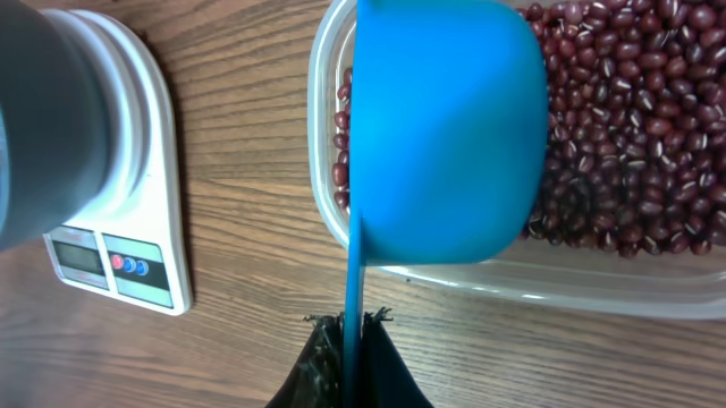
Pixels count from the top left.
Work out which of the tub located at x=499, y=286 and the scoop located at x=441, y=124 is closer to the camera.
the scoop
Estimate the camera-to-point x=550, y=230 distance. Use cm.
14.1 cm
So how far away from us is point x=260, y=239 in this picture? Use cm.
25.4 cm
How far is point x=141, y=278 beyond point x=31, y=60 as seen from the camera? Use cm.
10.0 cm
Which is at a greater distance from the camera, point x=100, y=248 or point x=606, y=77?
point x=100, y=248
